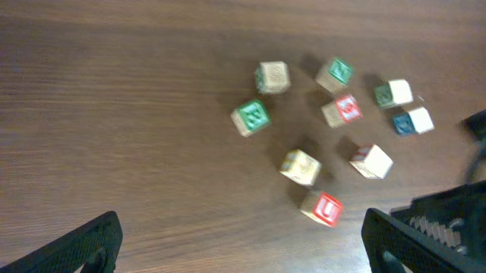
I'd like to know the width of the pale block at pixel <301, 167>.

1.7 inches

